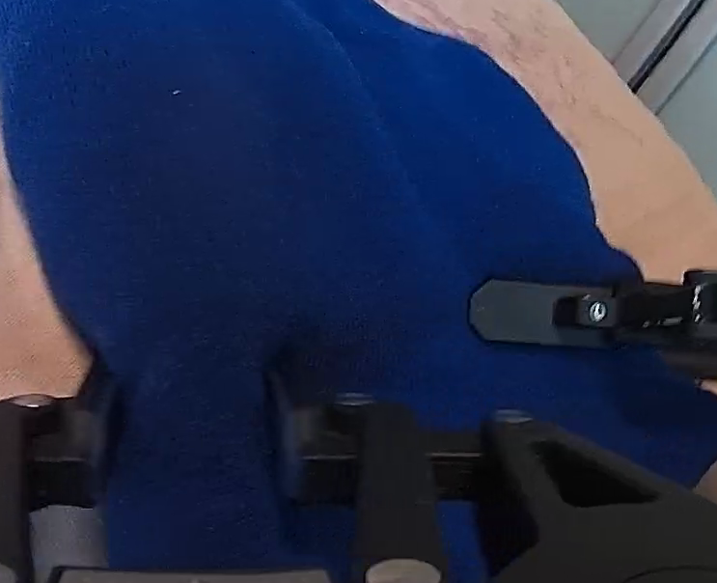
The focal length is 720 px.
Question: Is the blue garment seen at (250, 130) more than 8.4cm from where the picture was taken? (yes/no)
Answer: Yes.

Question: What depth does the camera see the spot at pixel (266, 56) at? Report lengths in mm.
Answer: 181mm.

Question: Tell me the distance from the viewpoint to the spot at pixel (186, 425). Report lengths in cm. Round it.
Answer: 11cm.

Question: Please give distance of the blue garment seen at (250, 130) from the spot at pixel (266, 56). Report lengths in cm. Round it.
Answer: 3cm.

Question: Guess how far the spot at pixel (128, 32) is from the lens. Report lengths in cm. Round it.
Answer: 16cm.

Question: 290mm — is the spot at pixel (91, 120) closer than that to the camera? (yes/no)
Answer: Yes.

